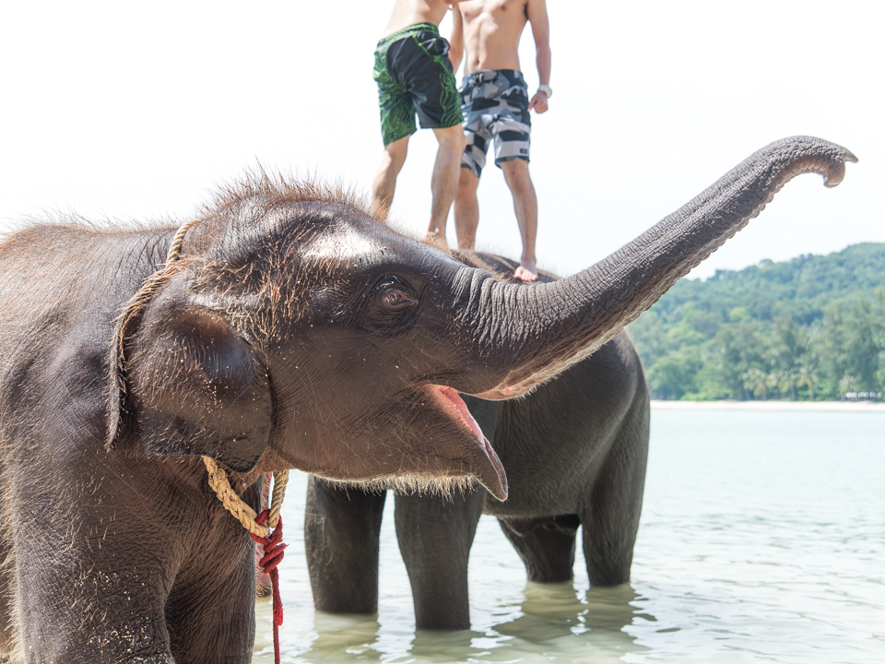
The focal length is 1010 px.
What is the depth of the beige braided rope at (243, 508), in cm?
271.1
